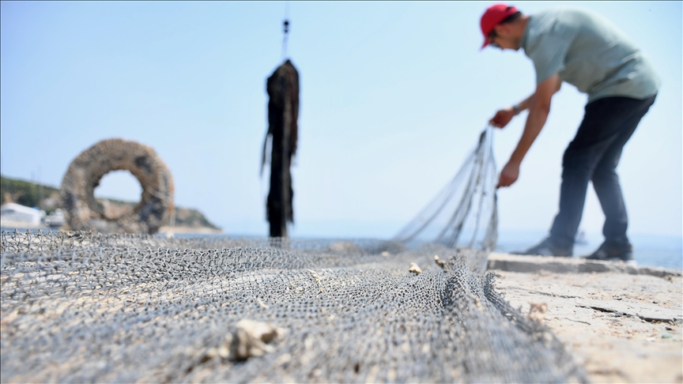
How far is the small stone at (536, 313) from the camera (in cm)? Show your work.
Opposite edges: (528, 312), (547, 312)
Physical size ≈ 5.9 cm
Size in pixels = 547 - 528 = 19 px
Focal length ≈ 350 px
Distance from the camera = focal length * physical size / size in pixels = 350 * 5.9 / 19 = 108.7 cm
